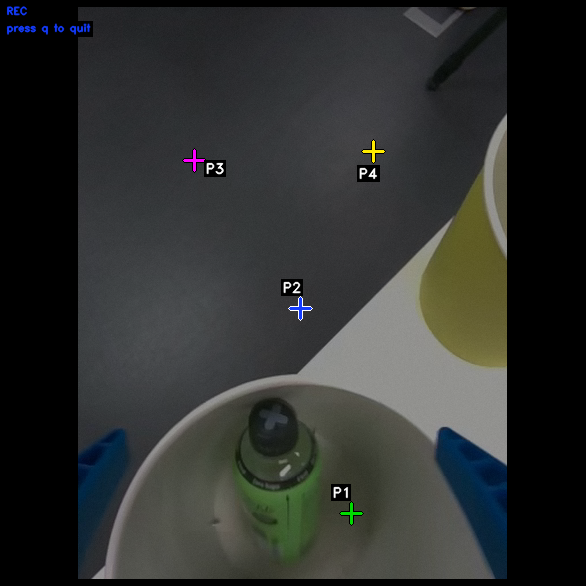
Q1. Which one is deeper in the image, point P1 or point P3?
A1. Point P3.

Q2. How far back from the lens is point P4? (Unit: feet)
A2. 4.8 feet.

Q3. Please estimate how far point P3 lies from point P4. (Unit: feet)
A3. 1.9 feet.

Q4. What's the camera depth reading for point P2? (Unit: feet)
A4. 4.3 feet.

